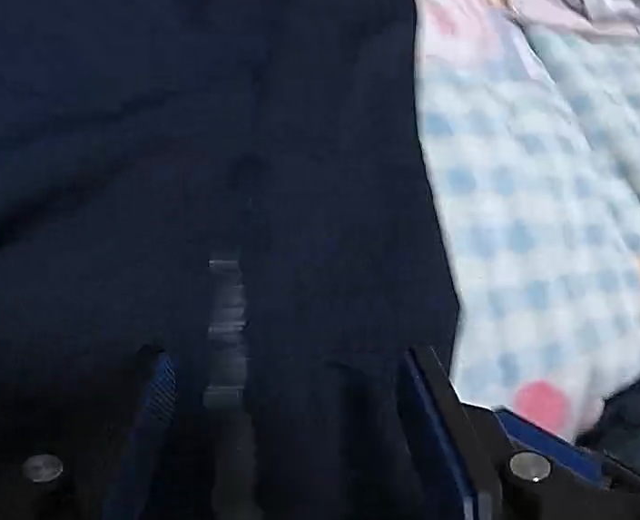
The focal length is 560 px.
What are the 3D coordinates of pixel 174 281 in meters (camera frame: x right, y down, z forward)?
(-0.038, 0.006, 0.144)

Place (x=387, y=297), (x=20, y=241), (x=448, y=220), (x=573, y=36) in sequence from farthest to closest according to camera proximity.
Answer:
1. (x=573, y=36)
2. (x=448, y=220)
3. (x=387, y=297)
4. (x=20, y=241)

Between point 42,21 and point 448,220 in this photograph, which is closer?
point 42,21

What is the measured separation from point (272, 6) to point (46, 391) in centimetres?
15.9

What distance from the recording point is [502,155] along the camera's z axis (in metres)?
0.28

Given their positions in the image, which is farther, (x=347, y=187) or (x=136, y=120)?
(x=347, y=187)

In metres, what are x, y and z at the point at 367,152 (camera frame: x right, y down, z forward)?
(0.018, -0.040, 0.202)

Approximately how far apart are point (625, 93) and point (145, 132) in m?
0.39

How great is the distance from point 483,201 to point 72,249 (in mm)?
191

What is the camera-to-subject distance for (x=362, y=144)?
20.2 cm

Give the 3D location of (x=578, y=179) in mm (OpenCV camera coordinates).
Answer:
(168, -49, 331)

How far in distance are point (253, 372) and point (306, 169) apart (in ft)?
0.23

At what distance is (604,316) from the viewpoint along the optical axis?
0.30 metres

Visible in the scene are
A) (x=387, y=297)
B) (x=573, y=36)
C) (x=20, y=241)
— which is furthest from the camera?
(x=573, y=36)

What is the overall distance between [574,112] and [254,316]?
1.078ft

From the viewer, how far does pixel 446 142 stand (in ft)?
0.84

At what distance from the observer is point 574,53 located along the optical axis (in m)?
0.39

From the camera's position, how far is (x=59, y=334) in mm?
122

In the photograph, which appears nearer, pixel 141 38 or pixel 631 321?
pixel 141 38

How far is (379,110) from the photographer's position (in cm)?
21.3

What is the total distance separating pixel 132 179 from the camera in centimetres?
14.7

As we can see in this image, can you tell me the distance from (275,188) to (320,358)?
0.178ft

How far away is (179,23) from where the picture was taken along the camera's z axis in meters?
0.17
